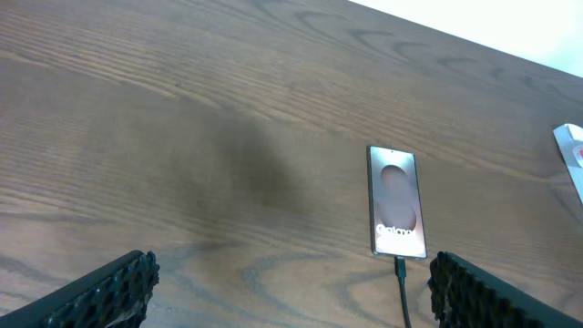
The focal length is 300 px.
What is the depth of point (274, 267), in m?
0.346
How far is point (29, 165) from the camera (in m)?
0.327
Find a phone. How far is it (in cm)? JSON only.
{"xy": [397, 235], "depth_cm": 39.6}
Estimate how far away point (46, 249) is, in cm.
29.7
